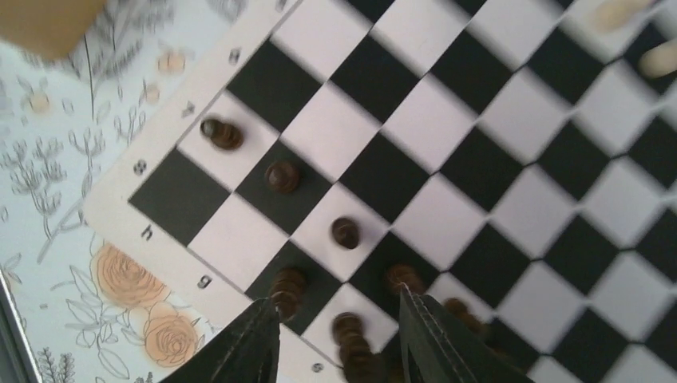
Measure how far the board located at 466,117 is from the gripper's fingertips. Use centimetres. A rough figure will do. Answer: Looks like 13cm.
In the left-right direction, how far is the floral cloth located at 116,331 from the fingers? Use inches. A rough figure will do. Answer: Should be 5in left.
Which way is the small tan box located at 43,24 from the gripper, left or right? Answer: Going by the photo, left.
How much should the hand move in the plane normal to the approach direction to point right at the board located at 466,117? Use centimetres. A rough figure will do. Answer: The alignment correction needed for the board located at 466,117 in the gripper's frame is 6cm right and 3cm up.
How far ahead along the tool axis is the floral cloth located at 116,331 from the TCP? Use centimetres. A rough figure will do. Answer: I'd say 5cm.
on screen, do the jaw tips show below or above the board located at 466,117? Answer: The jaw tips appear below the board located at 466,117 in the 2D image.
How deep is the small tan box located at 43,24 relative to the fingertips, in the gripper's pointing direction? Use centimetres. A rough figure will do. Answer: About 9cm, forward only.
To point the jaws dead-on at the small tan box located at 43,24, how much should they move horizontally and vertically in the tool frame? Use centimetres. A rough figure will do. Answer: It's 14cm left and 8cm up in the gripper's frame.
